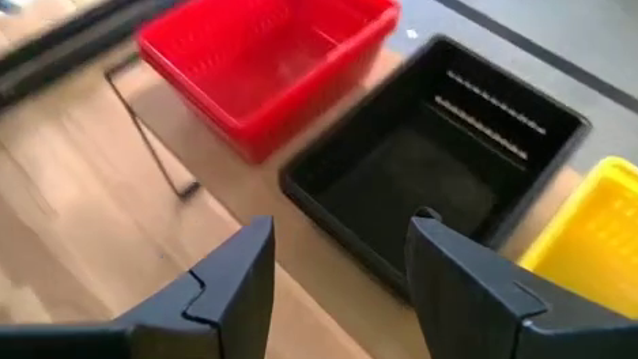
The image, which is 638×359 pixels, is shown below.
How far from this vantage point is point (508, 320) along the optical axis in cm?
6.5

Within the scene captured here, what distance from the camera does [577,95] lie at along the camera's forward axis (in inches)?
64.17

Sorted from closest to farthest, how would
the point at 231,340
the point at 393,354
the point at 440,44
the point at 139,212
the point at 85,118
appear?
the point at 231,340 < the point at 393,354 < the point at 440,44 < the point at 139,212 < the point at 85,118

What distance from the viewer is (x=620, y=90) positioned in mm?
1647

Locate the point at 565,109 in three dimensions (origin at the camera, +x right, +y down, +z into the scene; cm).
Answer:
(15.1, -4.3, 27.4)

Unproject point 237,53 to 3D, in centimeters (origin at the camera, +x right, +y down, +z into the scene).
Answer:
(-7.9, -12.2, 42.0)

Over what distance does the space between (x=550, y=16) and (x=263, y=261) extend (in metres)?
2.134

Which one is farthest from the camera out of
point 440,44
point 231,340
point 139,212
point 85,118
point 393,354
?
point 85,118

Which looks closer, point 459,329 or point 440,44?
point 459,329

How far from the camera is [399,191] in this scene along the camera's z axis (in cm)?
31.6

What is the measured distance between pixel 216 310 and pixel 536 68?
189.0 centimetres

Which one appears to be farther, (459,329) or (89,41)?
(89,41)

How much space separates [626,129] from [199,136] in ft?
5.536

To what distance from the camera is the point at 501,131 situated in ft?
1.043

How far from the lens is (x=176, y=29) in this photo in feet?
1.187

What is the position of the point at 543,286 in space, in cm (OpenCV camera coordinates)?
(3.5, 1.7, 7.1)

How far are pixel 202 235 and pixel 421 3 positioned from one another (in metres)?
1.729

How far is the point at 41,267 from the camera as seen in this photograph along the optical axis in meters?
0.430

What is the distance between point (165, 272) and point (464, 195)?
0.291m

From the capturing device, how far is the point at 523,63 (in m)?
1.703

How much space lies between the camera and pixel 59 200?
1.529 ft

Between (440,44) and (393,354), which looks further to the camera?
(440,44)
